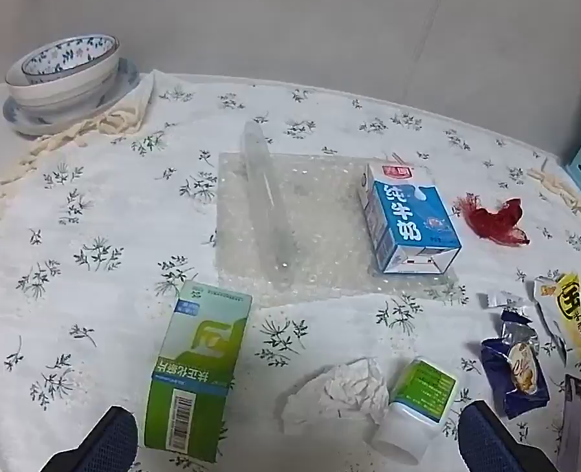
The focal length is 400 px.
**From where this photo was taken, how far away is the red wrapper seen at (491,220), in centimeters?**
40.6 cm or so.

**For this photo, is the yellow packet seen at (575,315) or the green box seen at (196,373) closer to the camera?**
Pretty sure it's the green box.

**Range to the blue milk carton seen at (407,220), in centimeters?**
I'd say 32.9 cm.

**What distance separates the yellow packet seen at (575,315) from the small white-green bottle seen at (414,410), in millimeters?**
I get 257 mm.

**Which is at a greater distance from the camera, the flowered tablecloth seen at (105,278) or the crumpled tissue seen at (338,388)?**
The flowered tablecloth, I'd say.

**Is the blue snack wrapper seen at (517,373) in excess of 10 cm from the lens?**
yes

